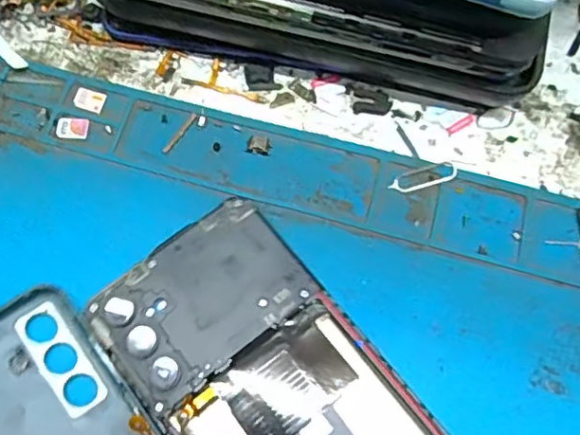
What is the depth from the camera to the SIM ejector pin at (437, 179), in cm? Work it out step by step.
Opposite edges: (387, 188), (457, 167)
Real size across the line of sight ≈ 2.8 cm
Size in pixels = sqrt((457 - 387)^2 + (188 - 167)^2) = 73 px
Focal length ≈ 590 px
Distance from the camera = focal length * real size / size in pixels = 590 * 2.8 / 73 = 22.6 cm
